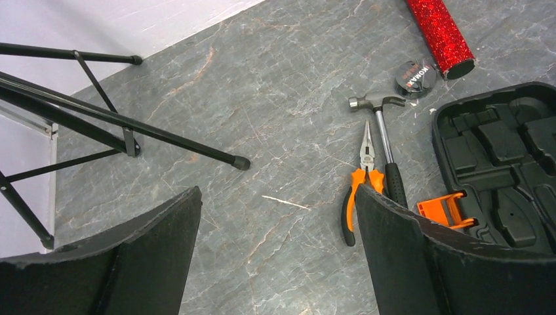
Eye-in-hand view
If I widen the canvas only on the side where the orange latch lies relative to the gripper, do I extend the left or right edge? right
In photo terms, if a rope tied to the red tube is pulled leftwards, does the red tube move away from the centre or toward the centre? toward the centre
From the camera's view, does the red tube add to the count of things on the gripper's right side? yes
